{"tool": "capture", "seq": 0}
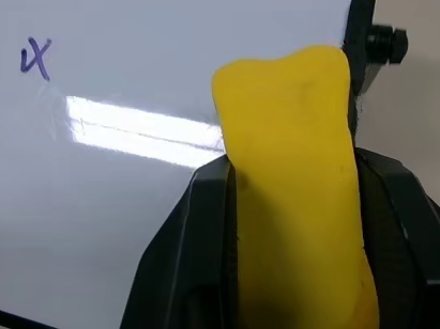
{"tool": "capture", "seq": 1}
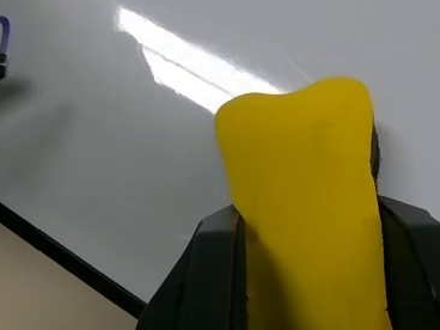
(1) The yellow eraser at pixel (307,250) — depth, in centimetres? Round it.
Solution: 9
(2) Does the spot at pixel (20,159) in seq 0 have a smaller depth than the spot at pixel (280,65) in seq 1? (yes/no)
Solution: no
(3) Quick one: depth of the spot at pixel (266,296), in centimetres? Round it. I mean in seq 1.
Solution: 9
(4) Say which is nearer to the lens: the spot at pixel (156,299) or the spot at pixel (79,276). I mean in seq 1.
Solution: spot at pixel (156,299)
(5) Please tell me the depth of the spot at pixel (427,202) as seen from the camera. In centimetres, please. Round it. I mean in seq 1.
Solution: 11
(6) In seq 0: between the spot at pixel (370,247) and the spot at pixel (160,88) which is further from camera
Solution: spot at pixel (160,88)
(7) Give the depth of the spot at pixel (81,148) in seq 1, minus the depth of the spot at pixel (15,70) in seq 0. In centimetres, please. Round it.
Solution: -4
